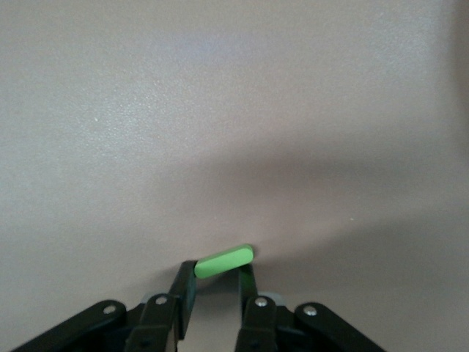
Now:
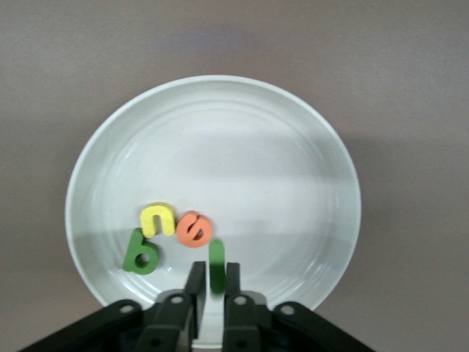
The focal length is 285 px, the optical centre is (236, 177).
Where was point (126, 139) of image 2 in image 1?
out of view
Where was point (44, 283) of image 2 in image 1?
[440, 204]
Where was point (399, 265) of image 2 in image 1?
out of view
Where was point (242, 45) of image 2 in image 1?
out of view
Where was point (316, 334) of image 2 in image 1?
on the gripper
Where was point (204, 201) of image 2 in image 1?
out of view
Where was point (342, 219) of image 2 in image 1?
out of view
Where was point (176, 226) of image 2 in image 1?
out of view
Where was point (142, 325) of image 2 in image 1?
on the gripper
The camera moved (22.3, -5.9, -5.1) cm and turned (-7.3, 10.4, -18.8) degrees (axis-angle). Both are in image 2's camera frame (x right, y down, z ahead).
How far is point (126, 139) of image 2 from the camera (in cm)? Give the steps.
Same point in image 1: out of view, so can't triangulate
Estimated depth: about 18.4 cm
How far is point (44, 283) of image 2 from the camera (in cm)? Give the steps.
Same point in image 1: (440, 204)
Lens distortion: small
Without the rotation = (440, 204) rotated by (7.3, -10.4, 18.8) degrees = (357, 216)
Shift in x = 357 - 44 = 313 px
Pixels from centre = 357 - 236 = 121 px
Depth = (focal length * move right - pixels from centre * move ahead) / shift = (285 * 22.3 - 121 * (-5.1)) / 313 = (6355.5 - (-617.1)) / 313 = 6972.6 / 313 = 22.3 cm
